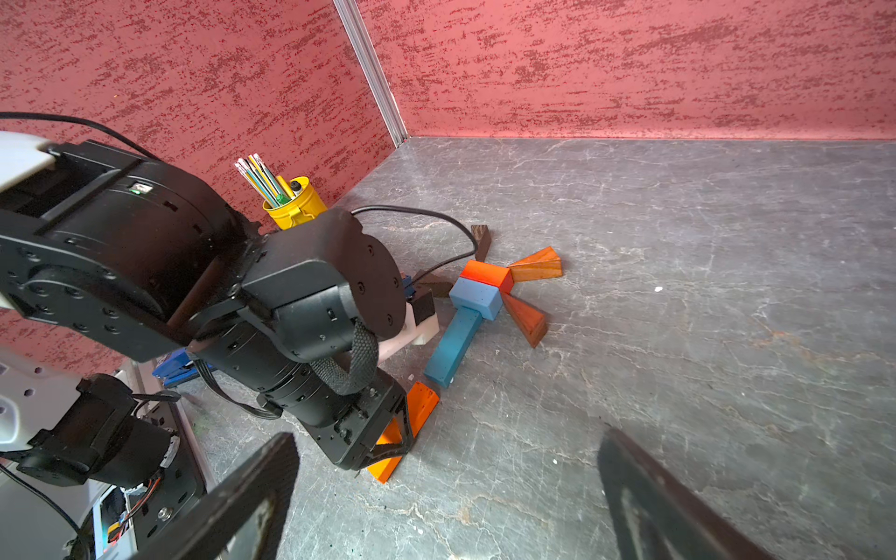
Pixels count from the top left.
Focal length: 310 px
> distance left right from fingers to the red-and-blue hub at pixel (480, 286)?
Right 4.4 cm
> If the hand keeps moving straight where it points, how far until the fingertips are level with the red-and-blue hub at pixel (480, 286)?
Approx. 27.6 cm
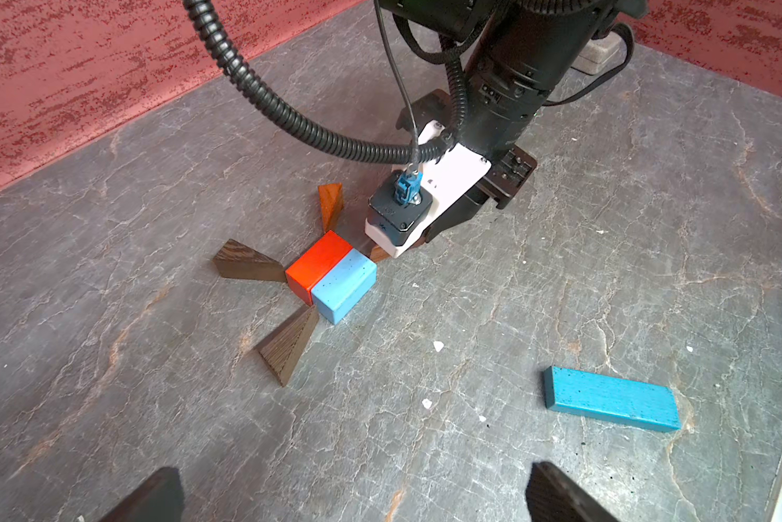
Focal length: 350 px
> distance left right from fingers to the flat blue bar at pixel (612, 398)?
Right 19.7 cm
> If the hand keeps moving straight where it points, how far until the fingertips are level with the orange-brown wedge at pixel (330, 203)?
Approx. 28.7 cm
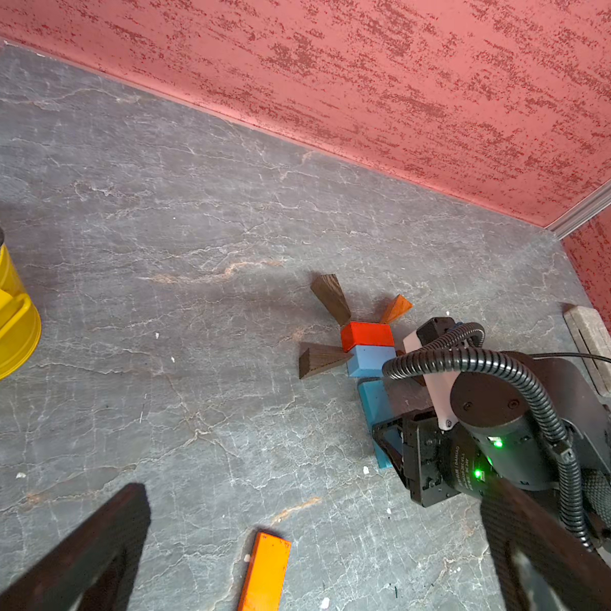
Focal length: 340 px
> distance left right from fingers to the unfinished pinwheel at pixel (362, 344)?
Right 5.6 cm
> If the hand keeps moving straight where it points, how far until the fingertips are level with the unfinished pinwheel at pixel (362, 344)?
Approx. 29.0 cm
